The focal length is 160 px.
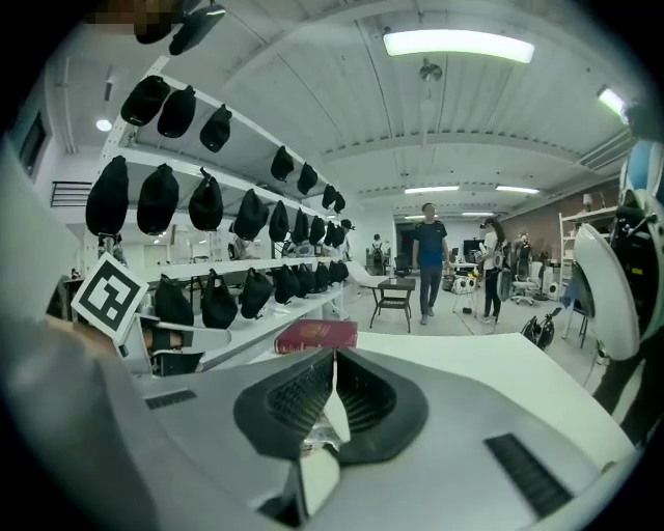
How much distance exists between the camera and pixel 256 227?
2.394 feet

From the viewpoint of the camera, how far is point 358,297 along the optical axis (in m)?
3.899

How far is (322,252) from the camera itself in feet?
6.088

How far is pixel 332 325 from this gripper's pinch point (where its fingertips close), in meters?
0.408

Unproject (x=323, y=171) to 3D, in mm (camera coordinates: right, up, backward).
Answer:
(-234, 1911, -2823)

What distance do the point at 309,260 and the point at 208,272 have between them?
80.0 cm

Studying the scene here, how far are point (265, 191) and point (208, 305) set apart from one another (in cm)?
68.6

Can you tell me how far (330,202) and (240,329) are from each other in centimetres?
137.8

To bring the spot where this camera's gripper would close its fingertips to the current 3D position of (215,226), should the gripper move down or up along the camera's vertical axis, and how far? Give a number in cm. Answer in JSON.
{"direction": "up", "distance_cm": 23.2}

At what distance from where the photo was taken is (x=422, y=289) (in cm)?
223.2

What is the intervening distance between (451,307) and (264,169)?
3608mm

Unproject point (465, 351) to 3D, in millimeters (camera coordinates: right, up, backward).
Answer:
(361, -231, -329)

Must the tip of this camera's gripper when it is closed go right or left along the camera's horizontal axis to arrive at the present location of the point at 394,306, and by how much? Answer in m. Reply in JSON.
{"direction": "right", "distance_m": 0.851}

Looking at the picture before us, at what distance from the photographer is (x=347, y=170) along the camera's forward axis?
3.056 m

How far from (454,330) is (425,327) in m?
0.418

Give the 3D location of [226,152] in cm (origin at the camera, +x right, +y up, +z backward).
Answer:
(-79.5, 84.5, -86.1)

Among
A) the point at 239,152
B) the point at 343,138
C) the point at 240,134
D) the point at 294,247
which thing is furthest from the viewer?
the point at 343,138

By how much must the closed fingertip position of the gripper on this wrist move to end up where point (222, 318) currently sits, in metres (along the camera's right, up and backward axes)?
(-0.453, -0.157, -0.439)

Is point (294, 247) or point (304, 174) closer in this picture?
point (304, 174)

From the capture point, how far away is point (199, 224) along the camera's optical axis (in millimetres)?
516

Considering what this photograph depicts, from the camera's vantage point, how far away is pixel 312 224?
130.9 cm

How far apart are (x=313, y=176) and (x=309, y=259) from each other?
68.2 centimetres

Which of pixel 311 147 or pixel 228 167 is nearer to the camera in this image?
pixel 228 167

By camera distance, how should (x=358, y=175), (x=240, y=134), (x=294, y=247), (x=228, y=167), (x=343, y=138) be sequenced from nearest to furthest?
(x=240, y=134) → (x=228, y=167) → (x=294, y=247) → (x=343, y=138) → (x=358, y=175)

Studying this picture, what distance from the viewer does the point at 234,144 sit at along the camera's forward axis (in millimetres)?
803

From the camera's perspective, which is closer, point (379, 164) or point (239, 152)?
point (239, 152)

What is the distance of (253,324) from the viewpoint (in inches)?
34.12
